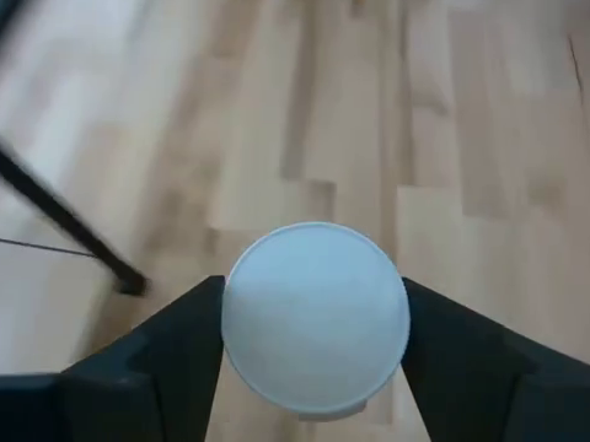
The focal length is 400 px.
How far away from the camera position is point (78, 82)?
0.362 m

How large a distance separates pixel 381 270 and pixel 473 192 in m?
0.211

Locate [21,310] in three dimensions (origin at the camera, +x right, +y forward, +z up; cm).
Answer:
(-15.5, 21.5, -5.0)

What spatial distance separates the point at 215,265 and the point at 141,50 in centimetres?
24.1

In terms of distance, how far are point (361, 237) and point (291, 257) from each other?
0.061 ft

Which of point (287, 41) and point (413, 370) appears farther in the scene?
point (287, 41)

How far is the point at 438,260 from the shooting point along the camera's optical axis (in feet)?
0.850

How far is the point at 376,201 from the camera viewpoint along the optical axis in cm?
28.3

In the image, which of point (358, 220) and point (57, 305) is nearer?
point (57, 305)

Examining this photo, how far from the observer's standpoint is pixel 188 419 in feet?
0.240

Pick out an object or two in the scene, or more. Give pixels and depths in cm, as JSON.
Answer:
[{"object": "white cap", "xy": [315, 313], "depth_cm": 9.6}]

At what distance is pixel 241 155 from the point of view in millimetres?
310

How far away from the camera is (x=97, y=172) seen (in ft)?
1.023

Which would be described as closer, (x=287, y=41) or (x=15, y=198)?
(x=15, y=198)

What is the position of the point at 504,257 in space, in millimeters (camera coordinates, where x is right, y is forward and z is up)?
(132, 257, -23)

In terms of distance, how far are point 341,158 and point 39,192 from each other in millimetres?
203

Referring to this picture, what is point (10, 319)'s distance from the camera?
8.36 inches

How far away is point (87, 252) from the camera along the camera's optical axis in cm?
20.7
